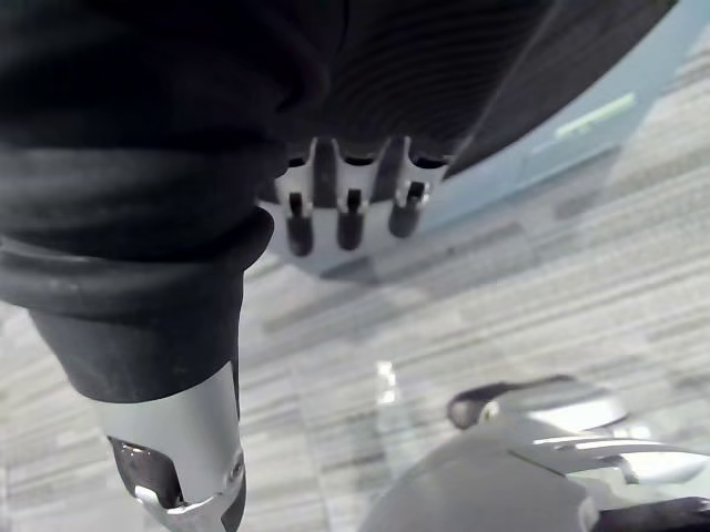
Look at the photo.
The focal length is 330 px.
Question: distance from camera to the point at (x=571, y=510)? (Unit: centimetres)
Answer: 11.8 cm

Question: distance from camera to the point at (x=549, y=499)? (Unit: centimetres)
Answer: 12.6 cm

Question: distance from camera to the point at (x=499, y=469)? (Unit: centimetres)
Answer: 15.3 cm

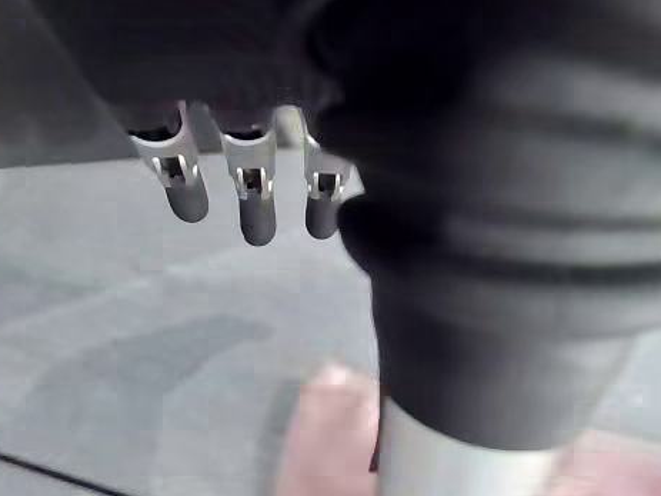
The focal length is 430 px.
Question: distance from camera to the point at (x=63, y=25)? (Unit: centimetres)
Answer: 7.0 cm

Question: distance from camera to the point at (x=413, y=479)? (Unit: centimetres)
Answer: 7.6 cm

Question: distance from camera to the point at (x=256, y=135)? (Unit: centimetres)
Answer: 12.7 cm

